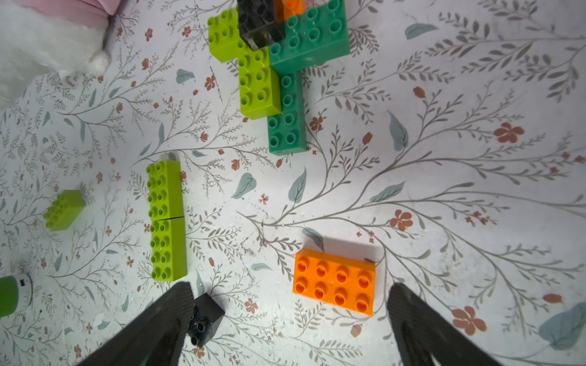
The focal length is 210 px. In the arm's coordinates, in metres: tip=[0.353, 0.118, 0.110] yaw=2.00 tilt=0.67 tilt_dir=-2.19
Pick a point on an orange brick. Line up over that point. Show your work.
Orange brick: at (334, 282)
Spot straight below the gripper: (329, 254)
Gap right in the picture ≈ 0.006 m
Gap up in the picture ≈ -0.019 m
Picture right, in the arm's axes = (cos(yaw), sin(yaw)) = (cos(2.00), sin(2.00)) = (-0.416, 0.909)
Picture up, in the arm's axes = (-sin(yaw), cos(yaw)) = (-0.909, -0.416)
Move = gap right × picture right + gap up × picture up = 0.006 × (-0.416, 0.909) + (-0.019) × (-0.909, -0.416) = (0.015, 0.013) m
Goal = tip + move = (0.353, 0.118) + (0.015, 0.013) = (0.368, 0.131) m
Distance to move = √(0.015² + 0.013²) = 0.01985 m
Lined up to begin with (within 0.02 m)? 0.01985 < 0.02, so yes
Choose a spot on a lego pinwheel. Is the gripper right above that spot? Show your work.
Lego pinwheel: at (272, 63)
Spot straight below the gripper: (329, 254)
Gap right in the picture ≈ -0.038 m
Gap up in the picture ≈ 0.149 m
Picture right, in the arm's axes = (cos(yaw), sin(yaw)) = (cos(2.00), sin(2.00)) = (-0.416, 0.909)
Picture up, in the arm's axes = (-sin(yaw), cos(yaw)) = (-0.909, -0.416)
Move = gap right × picture right + gap up × picture up = -0.038 × (-0.416, 0.909) + 0.149 × (-0.909, -0.416) = (-0.120, -0.097) m
Goal = tip + move = (0.353, 0.118) + (-0.120, -0.097) = (0.233, 0.021) m
Distance to move = √((-0.120)² + (-0.097)²) = 0.154 m
Lined up (within 0.02 m)? 0.154 ≥ 0.02, so no
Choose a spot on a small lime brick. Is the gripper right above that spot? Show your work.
Small lime brick: at (63, 209)
Spot straight below the gripper: (329, 254)
Gap right in the picture ≈ -0.405 m
Gap up in the picture ≈ 0.028 m
Picture right, in the arm's axes = (cos(yaw), sin(yaw)) = (cos(2.00), sin(2.00)) = (-0.416, 0.909)
Picture up, in the arm's axes = (-sin(yaw), cos(yaw)) = (-0.909, -0.416)
Move = gap right × picture right + gap up × picture up = -0.405 × (-0.416, 0.909) + 0.028 × (-0.909, -0.416) = (0.143, -0.380) m
Goal = tip + move = (0.353, 0.118) + (0.143, -0.380) = (0.496, -0.262) m
Distance to move = √(0.143² + (-0.380)²) = 0.406 m
Lined up (within 0.02 m)? 0.406 ≥ 0.02, so no
